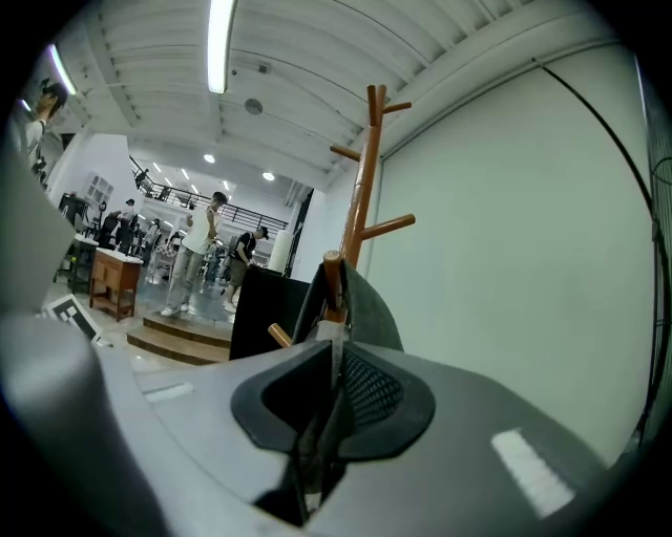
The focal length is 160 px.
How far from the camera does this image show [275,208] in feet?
19.516

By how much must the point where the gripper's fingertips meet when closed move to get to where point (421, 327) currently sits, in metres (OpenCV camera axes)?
(0.469, 0.289, 0.677)

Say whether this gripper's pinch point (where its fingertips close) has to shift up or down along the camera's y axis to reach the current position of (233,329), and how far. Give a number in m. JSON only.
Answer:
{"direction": "down", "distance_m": 0.134}

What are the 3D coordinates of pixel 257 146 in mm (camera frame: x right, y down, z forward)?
(-1185, -1779, 1886)

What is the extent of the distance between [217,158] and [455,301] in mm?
7009

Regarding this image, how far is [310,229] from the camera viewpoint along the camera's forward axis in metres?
2.813

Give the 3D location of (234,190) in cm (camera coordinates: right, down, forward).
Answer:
(-395.7, -291.0, 515.8)

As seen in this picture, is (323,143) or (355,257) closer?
(355,257)

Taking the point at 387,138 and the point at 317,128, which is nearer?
the point at 387,138

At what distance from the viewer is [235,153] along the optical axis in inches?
72.47

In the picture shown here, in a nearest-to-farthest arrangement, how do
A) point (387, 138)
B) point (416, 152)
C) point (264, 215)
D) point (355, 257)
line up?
point (355, 257) → point (416, 152) → point (387, 138) → point (264, 215)

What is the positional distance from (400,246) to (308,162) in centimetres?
207.0

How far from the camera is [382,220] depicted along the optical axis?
4.353ft

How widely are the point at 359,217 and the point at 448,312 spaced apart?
2.421 feet

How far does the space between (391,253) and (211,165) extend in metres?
6.587

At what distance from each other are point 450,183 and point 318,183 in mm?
2092

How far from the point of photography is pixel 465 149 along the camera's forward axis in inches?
27.64

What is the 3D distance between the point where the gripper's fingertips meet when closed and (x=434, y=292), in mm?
858

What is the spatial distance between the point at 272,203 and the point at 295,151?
4408 millimetres

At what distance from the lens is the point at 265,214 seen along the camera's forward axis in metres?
5.823

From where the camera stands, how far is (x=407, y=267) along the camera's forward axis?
3.203 ft

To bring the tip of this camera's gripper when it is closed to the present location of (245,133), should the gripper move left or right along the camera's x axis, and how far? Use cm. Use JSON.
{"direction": "left", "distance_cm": 130.1}

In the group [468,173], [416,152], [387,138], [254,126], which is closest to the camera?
[468,173]

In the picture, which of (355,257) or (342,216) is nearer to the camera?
(355,257)

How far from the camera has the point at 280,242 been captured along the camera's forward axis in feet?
1.861

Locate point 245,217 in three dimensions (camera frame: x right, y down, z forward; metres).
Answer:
(-3.591, -1.878, 5.539)

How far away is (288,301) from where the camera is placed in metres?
0.475
